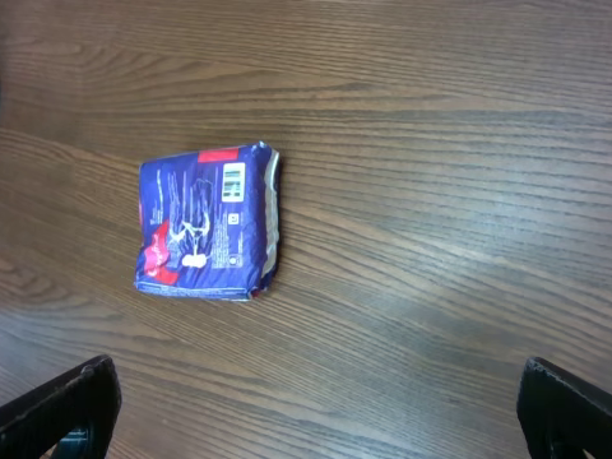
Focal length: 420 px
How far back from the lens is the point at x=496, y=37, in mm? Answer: 328 mm
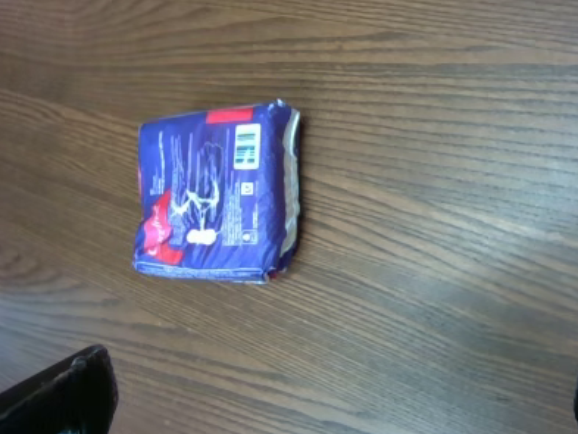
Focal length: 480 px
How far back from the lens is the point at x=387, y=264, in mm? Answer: 351 mm
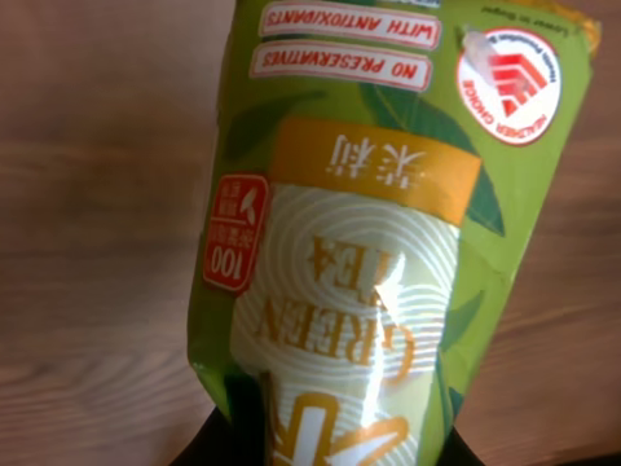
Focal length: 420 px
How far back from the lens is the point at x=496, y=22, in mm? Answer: 62 mm
